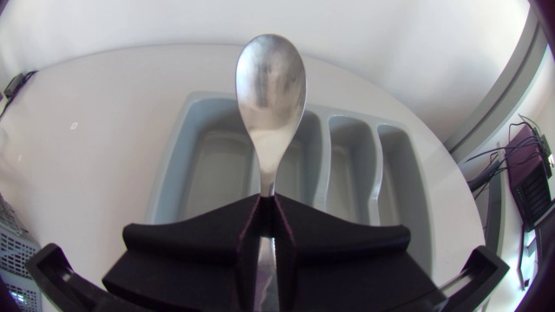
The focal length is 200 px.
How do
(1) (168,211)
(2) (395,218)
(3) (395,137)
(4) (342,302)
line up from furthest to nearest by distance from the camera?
1. (3) (395,137)
2. (2) (395,218)
3. (1) (168,211)
4. (4) (342,302)

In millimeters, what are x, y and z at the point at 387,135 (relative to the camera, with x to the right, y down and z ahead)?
(155, -14, 227)

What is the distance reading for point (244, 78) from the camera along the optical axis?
9.2 cm

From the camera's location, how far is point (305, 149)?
0.218 metres

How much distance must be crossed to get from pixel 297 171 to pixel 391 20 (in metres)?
0.398

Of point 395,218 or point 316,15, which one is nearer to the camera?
point 395,218

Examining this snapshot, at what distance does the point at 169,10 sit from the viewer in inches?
12.68

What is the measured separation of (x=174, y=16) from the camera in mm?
337

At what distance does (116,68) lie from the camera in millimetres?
323

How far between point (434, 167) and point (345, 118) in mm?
231

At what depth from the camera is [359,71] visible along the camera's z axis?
436 millimetres

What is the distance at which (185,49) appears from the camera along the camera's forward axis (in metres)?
0.368

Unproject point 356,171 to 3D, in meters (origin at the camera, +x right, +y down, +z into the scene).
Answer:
(0.103, 0.029, 0.216)

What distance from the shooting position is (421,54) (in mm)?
352

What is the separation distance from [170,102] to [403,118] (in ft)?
1.408

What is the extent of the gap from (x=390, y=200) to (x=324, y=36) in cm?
35.2

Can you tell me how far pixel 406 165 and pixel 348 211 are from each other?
9.8 centimetres

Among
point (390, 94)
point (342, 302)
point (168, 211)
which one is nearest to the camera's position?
point (342, 302)

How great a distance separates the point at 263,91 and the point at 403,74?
51.6 centimetres

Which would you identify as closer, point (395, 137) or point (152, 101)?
point (395, 137)

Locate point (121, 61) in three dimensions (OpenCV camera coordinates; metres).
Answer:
(-0.352, -0.203, 0.340)

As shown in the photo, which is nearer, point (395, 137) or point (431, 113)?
point (395, 137)

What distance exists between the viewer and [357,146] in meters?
0.222
